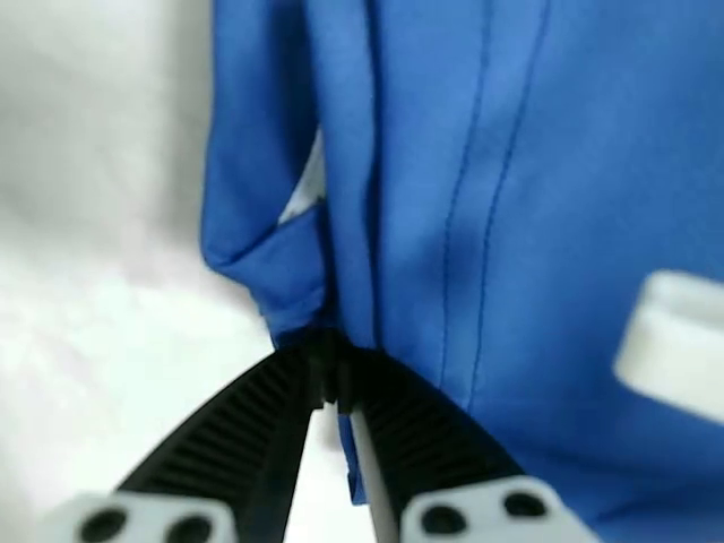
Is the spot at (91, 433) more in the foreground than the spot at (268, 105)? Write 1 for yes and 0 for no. 0
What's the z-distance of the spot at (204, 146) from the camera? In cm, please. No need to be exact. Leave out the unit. 10
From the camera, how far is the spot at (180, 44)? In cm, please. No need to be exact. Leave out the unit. 9
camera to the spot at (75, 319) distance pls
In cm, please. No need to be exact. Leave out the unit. 13
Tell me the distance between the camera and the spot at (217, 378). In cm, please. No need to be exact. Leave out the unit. 14
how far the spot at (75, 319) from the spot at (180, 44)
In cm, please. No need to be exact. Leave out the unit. 7
